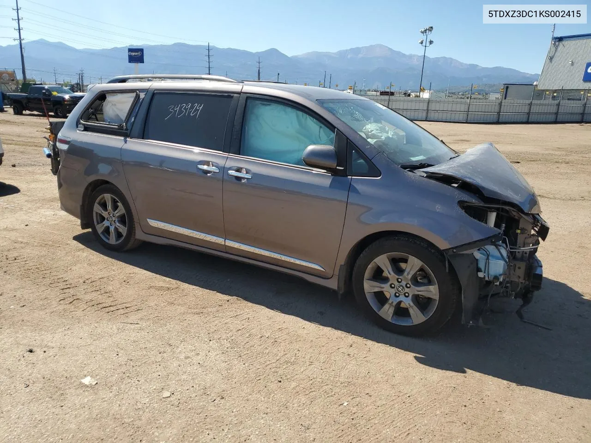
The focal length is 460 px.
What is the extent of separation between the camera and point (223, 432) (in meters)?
2.50

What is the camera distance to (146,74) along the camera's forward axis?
17.3 ft

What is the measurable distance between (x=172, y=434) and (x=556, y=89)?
5781cm

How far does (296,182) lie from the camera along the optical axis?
12.4 feet

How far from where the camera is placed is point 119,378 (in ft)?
9.63

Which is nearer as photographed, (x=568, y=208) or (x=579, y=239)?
(x=579, y=239)

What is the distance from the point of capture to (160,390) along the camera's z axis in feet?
9.30

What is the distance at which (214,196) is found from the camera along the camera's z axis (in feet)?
13.7

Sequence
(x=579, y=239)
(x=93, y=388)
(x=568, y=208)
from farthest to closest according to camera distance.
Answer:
(x=568, y=208) > (x=579, y=239) > (x=93, y=388)

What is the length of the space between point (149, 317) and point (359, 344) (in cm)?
171

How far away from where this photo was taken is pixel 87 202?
5172 millimetres

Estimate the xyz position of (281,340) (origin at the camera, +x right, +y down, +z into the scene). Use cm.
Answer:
(-11, 90, 347)

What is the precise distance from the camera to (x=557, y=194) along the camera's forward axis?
28.5 feet

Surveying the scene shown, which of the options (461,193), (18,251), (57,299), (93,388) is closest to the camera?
(93,388)

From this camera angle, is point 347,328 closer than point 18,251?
Yes

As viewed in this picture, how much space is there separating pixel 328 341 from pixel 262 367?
61 centimetres

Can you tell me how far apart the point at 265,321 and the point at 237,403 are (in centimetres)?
105

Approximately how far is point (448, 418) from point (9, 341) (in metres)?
3.05

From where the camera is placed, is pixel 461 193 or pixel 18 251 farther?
pixel 18 251

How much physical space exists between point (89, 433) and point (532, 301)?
3.76 metres

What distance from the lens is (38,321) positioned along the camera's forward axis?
3.62 m

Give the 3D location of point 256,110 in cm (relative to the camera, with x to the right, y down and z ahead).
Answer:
(-35, -100, 414)

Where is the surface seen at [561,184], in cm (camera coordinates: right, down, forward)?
(559, -77, 961)
